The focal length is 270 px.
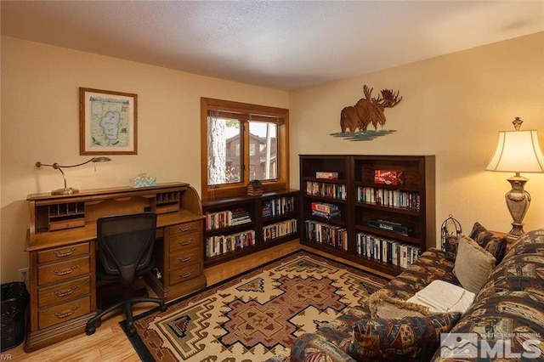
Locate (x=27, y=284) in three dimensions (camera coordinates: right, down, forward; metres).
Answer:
(-2.21, 0.93, 2.42)

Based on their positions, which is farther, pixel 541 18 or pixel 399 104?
pixel 399 104

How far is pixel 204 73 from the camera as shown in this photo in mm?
3385

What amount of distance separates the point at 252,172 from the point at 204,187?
0.86m

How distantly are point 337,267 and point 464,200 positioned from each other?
156 cm

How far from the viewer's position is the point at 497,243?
6.32ft

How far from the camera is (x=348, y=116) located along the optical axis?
365 centimetres

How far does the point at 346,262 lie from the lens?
11.5 feet

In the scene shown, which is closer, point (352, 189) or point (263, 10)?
point (263, 10)

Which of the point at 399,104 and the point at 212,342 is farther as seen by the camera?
the point at 399,104

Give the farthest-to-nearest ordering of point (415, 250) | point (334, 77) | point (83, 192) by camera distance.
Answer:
point (334, 77), point (415, 250), point (83, 192)

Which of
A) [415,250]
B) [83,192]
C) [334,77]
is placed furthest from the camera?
[334,77]

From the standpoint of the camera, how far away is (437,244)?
300cm

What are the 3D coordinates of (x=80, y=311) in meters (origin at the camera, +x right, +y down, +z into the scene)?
(-1.55, 1.05, 2.17)

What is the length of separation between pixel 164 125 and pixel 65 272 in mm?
1775

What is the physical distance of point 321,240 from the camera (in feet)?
12.9

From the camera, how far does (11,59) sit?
90.1 inches

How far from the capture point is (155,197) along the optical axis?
114 inches

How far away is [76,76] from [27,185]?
3.62 ft

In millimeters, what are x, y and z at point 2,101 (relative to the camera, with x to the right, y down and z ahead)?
(-2268, -670, 2262)

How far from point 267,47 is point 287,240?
2.79 meters

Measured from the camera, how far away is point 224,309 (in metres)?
2.44

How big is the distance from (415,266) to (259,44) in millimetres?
2396
